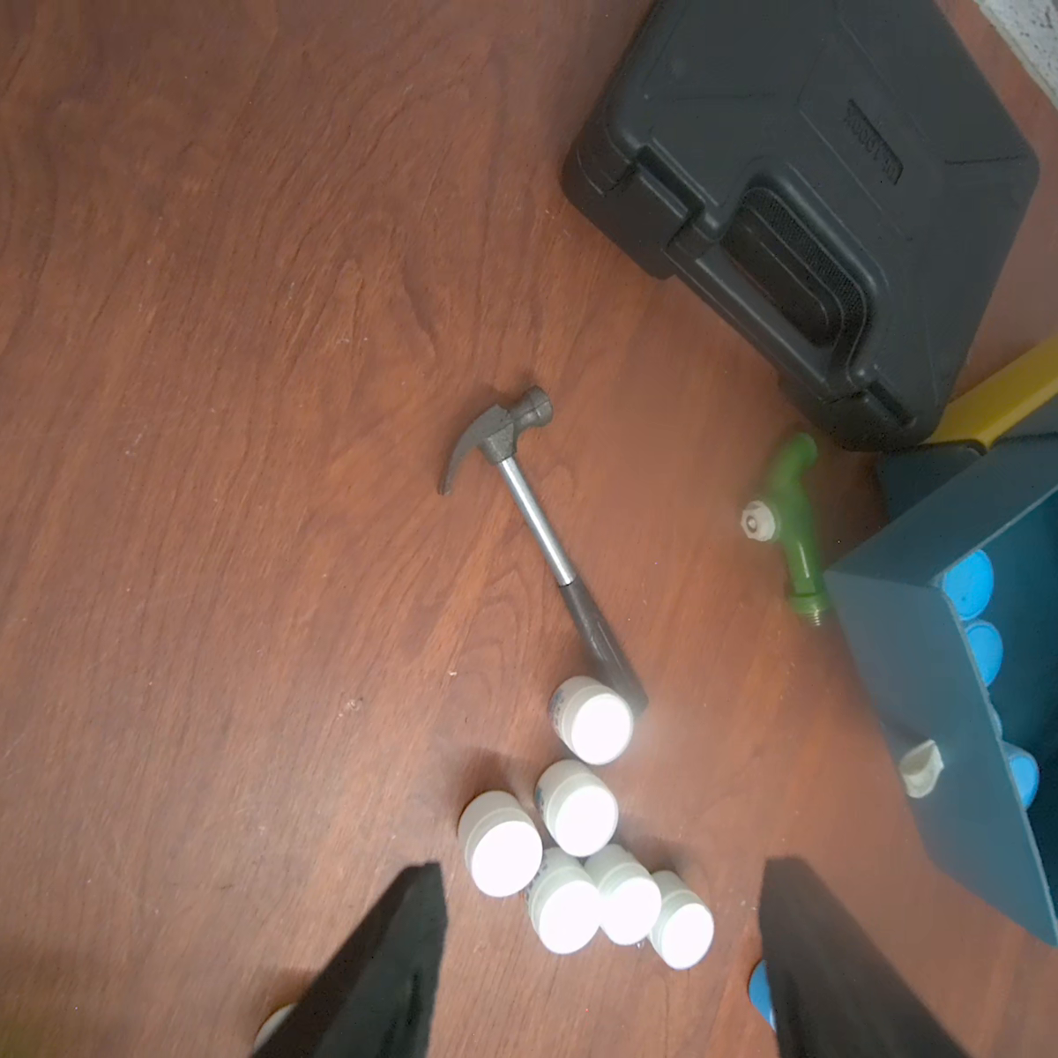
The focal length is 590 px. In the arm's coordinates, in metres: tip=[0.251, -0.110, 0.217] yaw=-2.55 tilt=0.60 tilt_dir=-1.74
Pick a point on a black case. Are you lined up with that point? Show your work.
Black case: pixel (800, 160)
Where the gripper would land, going straight down: (423, 634)
Error right in the picture ≈ 0.165 m
Error up in the picture ≈ 0.210 m
Picture right, in the arm's axes = (cos(yaw), sin(yaw)) = (cos(-2.55), sin(-2.55)) = (-0.830, -0.558)
Picture up, in the arm's axes = (-sin(yaw), cos(yaw)) = (0.558, -0.830)
Move = error right · picture right + error up · picture up = 0.165 · (-0.830, -0.558) + 0.210 · (0.558, -0.830) = (-0.020, -0.266) m
Goal = tip + move = (0.251, -0.110) + (-0.020, -0.266) = (0.231, -0.376) m
Length of the move = √((-0.020)² + (-0.266)²) = 0.267 m
Lined up (within 0.02 m)? 0.267 ≥ 0.02, so no
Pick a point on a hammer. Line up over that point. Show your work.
Hammer: pixel (500, 424)
Where the gripper would land, going straight down: (423, 634)
Error right in the picture ≈ 0.034 m
Error up in the picture ≈ 0.094 m
Picture right, in the arm's axes = (cos(yaw), sin(yaw)) = (cos(-2.55), sin(-2.55)) = (-0.830, -0.558)
Picture up, in the arm's axes = (-sin(yaw), cos(yaw)) = (0.558, -0.830)
Move = error right · picture right + error up · picture up = 0.034 · (-0.830, -0.558) + 0.094 · (0.558, -0.830) = (0.024, -0.097) m
Goal = tip + move = (0.251, -0.110) + (0.024, -0.097) = (0.275, -0.207) m
Length of the move = √(0.024² + (-0.097)²) = 0.100 m
Lined up before the move (within 0.02 m)? 0.100 ≥ 0.02, so no
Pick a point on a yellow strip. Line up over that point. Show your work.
Yellow strip: pixel (1011, 394)
Where the gripper would land, going straight down: (423, 634)
Error right in the picture ≈ 0.331 m
Error up in the picture ≈ 0.120 m
Picture right, in the arm's axes = (cos(yaw), sin(yaw)) = (cos(-2.55), sin(-2.55)) = (-0.830, -0.558)
Picture up, in the arm's axes = (-sin(yaw), cos(yaw)) = (0.558, -0.830)
Move = error right · picture right + error up · picture up = 0.331 · (-0.830, -0.558) + 0.120 · (0.558, -0.830) = (-0.208, -0.284) m
Goal = tip + move = (0.251, -0.110) + (-0.208, -0.284) = (0.043, -0.394) m
Length of the move = √((-0.208)² + (-0.284)²) = 0.352 m
Lined up before the move (within 0.02 m)? 0.352 ≥ 0.02, so no
